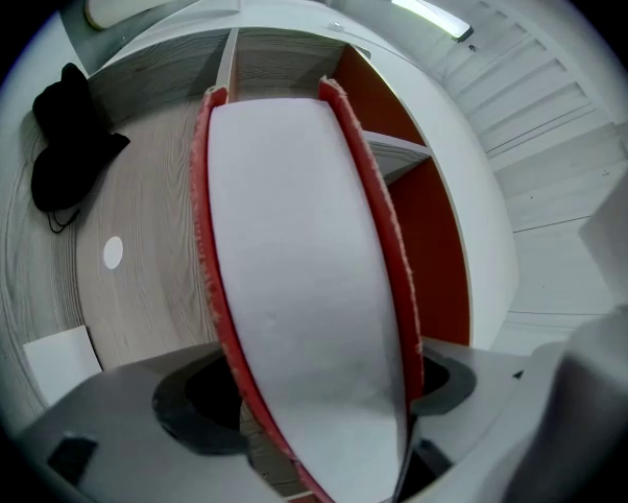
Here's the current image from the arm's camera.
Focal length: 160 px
So how far away from us is the surface at (331, 166) in this picture? Report lengths in centimetres.
5.6
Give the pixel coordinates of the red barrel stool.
Red barrel stool not visible
Say which is more distant from the camera: the white page block seen at (299, 293) or the surface at (197, 335).
surface at (197, 335)
